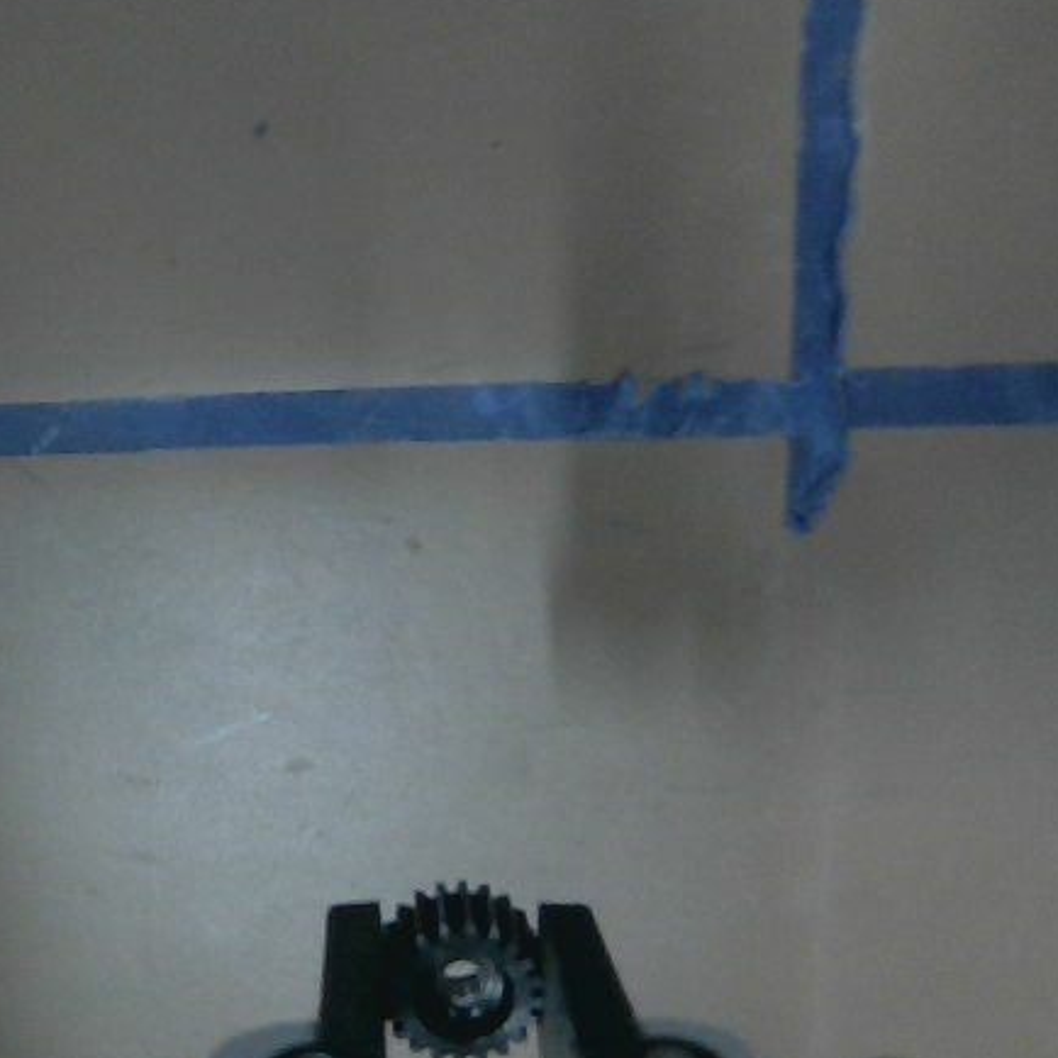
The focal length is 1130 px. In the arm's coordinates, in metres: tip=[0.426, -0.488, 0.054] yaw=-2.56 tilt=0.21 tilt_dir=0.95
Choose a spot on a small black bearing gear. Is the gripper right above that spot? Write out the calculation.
Small black bearing gear: at (464, 983)
Where the gripper would land: (458, 976)
Gap right in the image ~ 0.002 m
Gap up in the image ~ 0.003 m
Image right, in the arm's axes = (cos(yaw), sin(yaw)) = (cos(-2.56), sin(-2.56)) = (-0.836, -0.549)
Image up, in the arm's axes = (-sin(yaw), cos(yaw)) = (0.549, -0.836)
Move = gap right * image right + gap up * image up = 0.002 * (-0.836, -0.549) + 0.003 * (0.549, -0.836) = (0.000, -0.004) m
New position = tip + move = (0.426, -0.488) + (0.000, -0.004) = (0.426, -0.492) m
Distance to move = sqrt(0.000**2 + (-0.004)**2) = 0.004 m
Lined up (within 0.02 m)? 0.004 < 0.02, so yes
